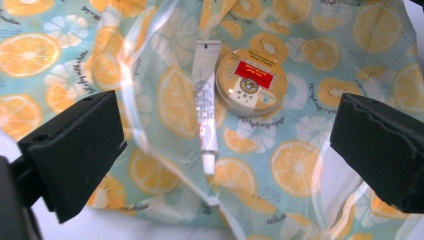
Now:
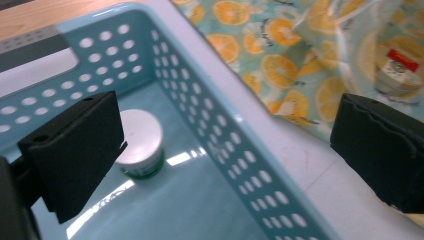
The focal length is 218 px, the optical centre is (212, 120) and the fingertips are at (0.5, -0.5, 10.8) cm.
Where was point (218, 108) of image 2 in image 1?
out of view
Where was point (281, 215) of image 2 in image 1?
out of view
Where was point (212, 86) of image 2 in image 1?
out of view
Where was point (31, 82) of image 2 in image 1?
out of view
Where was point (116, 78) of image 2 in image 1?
out of view
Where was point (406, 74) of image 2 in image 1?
[258, 93]
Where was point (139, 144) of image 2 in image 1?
out of view
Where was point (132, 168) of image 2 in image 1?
out of view
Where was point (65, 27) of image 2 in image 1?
out of view
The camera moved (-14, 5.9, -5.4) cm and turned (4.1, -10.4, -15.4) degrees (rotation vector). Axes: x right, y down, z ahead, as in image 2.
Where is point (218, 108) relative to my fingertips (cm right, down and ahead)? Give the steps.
Match in image 1: out of view, so can't triangulate
Depth by eye ~ 14.2 cm
Right of the camera = (x - centre x) * depth / focal length = (218 - 212) * 14.2 / 218 = 0.4 cm
Down from the camera = (y - centre y) * depth / focal length = (108 - 120) * 14.2 / 218 = -0.8 cm
From the fingertips = (right, down, depth) - fingertips = (0.4, -0.8, 14.2) - (0.5, -0.5, 10.8) = (-0.1, -0.3, 3.4) cm
Between the fingers? no
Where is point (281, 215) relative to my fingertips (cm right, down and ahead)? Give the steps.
Match in image 1: out of view, so can't triangulate
Depth by eye ~ 13.8 cm
Right of the camera = (x - centre x) * depth / focal length = (281 - 212) * 13.8 / 218 = 4.4 cm
Down from the camera = (y - centre y) * depth / focal length = (215 - 120) * 13.8 / 218 = 6.0 cm
From the fingertips = (right, down, depth) - fingertips = (4.4, 6.0, 13.8) - (0.5, -0.5, 10.8) = (3.9, 6.5, 3.0) cm
Between the fingers? no
